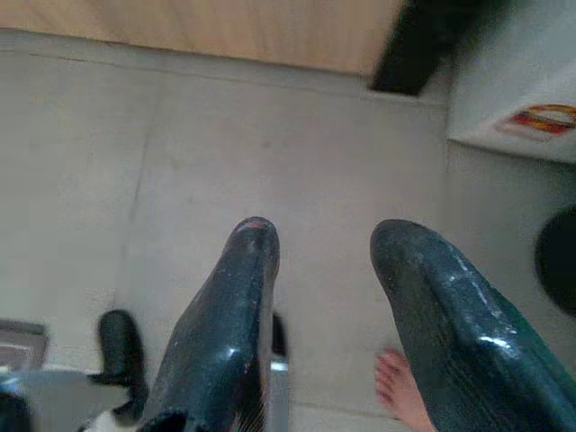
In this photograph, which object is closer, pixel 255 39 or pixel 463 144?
pixel 255 39

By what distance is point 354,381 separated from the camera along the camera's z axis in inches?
24.81

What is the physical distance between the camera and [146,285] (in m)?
0.655

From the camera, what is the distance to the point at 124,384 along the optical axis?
0.566m

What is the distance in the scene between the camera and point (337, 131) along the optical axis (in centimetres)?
68.4

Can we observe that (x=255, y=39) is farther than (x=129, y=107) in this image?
No

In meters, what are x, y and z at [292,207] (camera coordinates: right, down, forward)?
(0.007, -0.009, 0.669)

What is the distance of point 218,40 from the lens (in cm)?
63.3

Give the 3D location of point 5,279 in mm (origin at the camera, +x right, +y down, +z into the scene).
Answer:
(-517, 122, 662)

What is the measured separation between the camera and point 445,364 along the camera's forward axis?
0.210ft

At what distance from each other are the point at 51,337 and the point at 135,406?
202mm

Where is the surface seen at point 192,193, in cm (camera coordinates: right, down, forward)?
(-18.0, -3.6, 67.7)

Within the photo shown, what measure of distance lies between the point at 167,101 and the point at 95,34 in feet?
0.574

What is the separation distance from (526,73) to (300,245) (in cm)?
41.8

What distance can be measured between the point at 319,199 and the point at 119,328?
0.416 metres

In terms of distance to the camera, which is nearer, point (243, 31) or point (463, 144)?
point (243, 31)

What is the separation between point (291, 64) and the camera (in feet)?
2.199

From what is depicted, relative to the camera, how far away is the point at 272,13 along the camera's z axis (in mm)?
531

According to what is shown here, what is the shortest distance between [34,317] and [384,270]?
2.471ft

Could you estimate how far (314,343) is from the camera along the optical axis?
0.638 metres

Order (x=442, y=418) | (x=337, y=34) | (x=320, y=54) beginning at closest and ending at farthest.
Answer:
(x=442, y=418)
(x=337, y=34)
(x=320, y=54)

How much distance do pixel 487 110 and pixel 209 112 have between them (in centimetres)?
47.8

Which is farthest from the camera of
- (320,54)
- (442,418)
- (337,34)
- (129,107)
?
(129,107)
